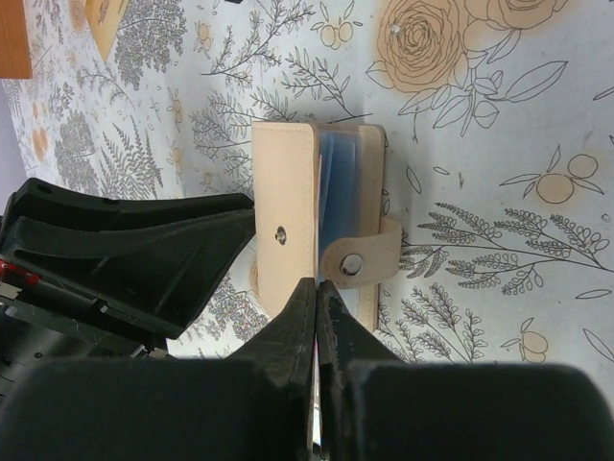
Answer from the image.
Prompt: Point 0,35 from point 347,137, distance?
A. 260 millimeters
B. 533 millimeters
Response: B

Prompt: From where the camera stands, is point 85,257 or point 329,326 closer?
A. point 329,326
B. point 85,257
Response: A

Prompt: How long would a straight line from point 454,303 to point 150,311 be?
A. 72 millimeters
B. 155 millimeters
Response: B

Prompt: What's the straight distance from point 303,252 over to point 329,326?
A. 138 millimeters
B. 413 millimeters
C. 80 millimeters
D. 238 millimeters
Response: C

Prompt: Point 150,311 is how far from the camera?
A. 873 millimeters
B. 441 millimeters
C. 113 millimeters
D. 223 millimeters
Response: D

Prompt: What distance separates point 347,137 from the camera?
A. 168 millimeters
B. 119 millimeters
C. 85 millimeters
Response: A

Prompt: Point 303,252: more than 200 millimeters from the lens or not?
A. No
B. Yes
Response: A

